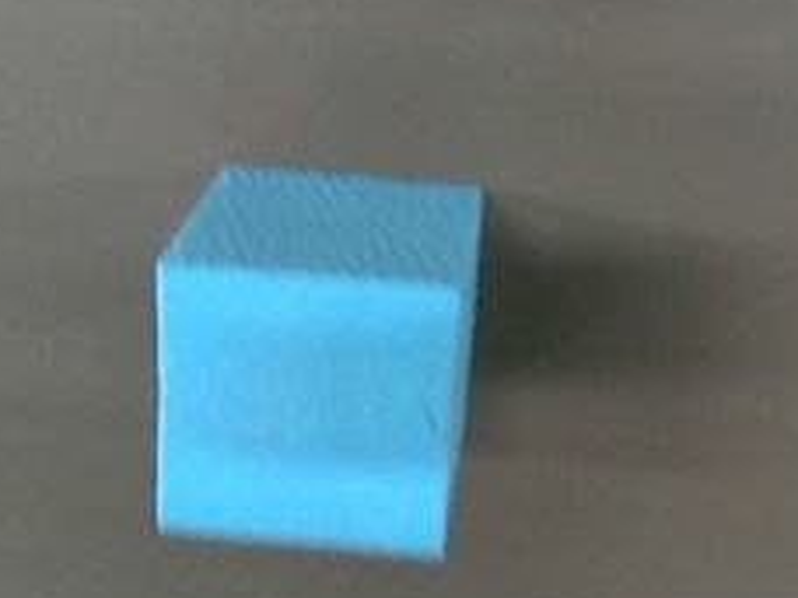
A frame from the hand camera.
If I'm looking through this camera, how far away is the blue block, in inches? Number only. -> 10.8
I'm about to grab the blue block. How wide is it, in inches? Number only. -> 2.5
